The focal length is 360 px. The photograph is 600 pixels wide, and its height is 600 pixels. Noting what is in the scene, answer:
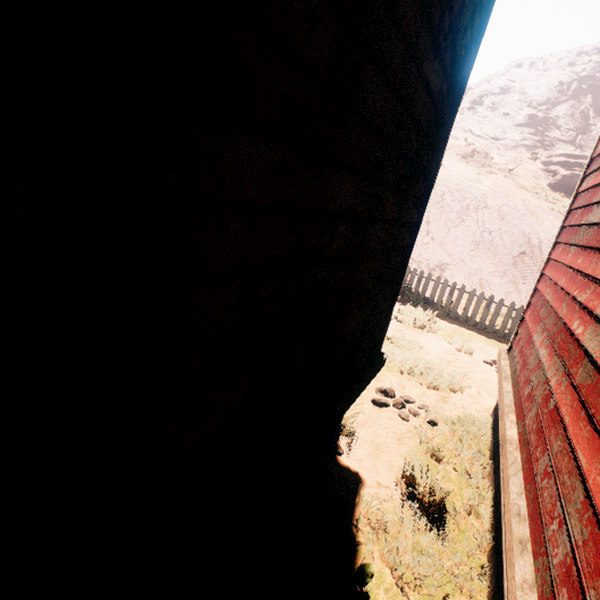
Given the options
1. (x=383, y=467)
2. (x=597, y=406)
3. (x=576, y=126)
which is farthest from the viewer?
(x=576, y=126)

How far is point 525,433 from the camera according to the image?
9.43 ft

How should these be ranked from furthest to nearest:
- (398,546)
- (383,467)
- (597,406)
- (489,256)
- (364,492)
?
1. (489,256)
2. (383,467)
3. (364,492)
4. (398,546)
5. (597,406)

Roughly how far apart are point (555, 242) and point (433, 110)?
3219 millimetres

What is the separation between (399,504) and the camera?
3.43 meters

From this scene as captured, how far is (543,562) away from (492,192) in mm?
16490

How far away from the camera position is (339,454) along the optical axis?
388 centimetres

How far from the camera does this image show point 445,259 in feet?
41.2

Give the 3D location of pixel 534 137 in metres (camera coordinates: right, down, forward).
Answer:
(18.63, -12.72, 26.64)

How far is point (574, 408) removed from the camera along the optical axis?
2.08 meters

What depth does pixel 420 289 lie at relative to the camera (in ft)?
37.7

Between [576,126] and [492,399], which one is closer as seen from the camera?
[492,399]

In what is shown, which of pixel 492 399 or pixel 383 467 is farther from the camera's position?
pixel 492 399

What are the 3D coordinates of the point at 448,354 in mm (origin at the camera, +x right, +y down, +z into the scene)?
(3164, 1128, 7405)

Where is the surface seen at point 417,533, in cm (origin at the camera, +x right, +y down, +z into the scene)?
(105, 202, 316)

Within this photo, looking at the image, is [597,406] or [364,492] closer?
[597,406]

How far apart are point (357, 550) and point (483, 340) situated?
7.44 m

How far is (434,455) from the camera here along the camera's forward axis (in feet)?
13.6

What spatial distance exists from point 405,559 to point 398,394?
8.84ft

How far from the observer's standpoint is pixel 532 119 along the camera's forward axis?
28.5 meters

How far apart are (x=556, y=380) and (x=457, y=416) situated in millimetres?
2501

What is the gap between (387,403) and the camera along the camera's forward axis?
16.3 feet

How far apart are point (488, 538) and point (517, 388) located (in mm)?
1439
